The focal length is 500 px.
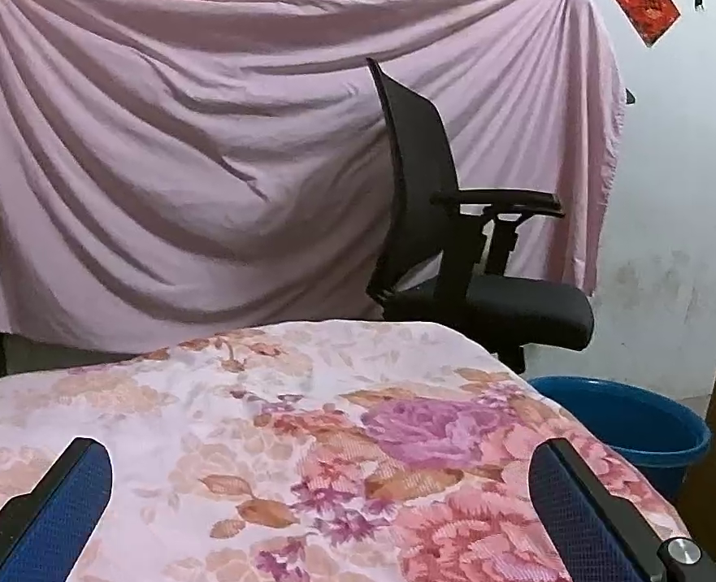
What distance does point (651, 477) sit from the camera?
42.6 centimetres

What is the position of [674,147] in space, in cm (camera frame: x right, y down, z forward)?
(122.4, -54.7, 158.2)

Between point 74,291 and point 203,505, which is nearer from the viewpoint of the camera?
point 203,505

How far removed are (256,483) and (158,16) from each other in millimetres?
1271

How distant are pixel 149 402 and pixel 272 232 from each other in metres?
0.939

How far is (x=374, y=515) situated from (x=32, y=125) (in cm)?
130.5

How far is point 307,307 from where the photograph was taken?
1.336 m

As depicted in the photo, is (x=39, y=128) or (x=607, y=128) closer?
(x=39, y=128)

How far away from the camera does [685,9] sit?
1.513m

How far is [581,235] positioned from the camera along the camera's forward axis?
139.0cm

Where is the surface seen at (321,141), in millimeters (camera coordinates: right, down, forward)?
(-92, -396, 1277)

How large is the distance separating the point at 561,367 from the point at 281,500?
1553mm

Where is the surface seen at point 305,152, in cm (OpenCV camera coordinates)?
(-13.3, -36.5, 127.5)

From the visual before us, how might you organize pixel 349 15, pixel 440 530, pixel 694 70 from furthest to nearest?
pixel 694 70, pixel 349 15, pixel 440 530

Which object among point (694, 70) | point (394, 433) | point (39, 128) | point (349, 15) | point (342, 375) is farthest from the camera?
point (694, 70)

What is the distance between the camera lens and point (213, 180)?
1.225 meters

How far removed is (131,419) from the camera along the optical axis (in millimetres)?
341

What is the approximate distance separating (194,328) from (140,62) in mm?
734

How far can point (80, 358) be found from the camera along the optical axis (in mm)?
1269

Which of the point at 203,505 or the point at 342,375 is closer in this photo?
the point at 203,505

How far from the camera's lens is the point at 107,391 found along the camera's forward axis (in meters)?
0.376

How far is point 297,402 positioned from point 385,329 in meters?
0.221

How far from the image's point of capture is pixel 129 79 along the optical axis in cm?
112.4
